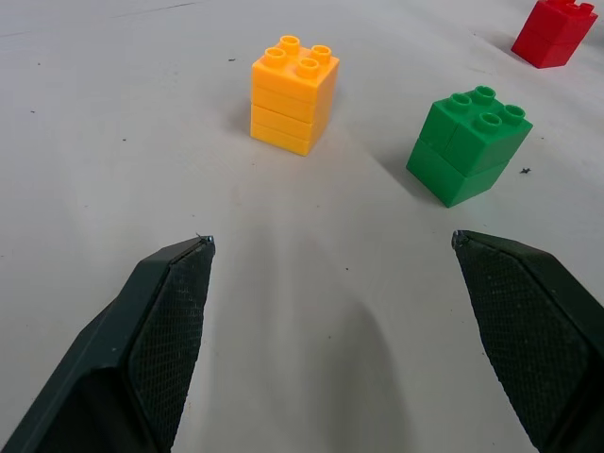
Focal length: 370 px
For the point at (437, 153) versus the point at (406, 158), closer to the camera is the point at (437, 153).
Between the point at (519, 327) and the point at (162, 166), the one lying at greater depth is the point at (162, 166).
From the look of it, the point at (175, 416) is 3 inches from the camera.
The distance between the lens and the point at (91, 216) is 6 inches.
